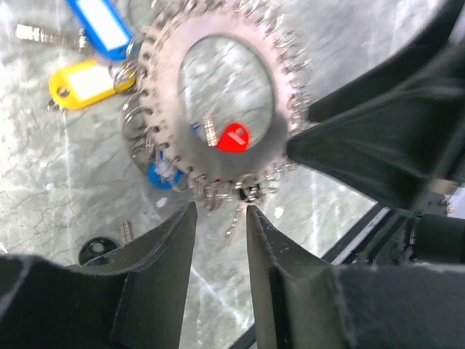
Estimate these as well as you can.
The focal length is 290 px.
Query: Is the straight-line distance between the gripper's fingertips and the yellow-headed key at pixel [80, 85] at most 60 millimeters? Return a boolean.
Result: False
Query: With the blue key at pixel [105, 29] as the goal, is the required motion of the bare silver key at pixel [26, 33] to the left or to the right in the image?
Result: Right.
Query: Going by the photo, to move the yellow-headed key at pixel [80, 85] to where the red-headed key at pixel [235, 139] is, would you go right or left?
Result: Right.
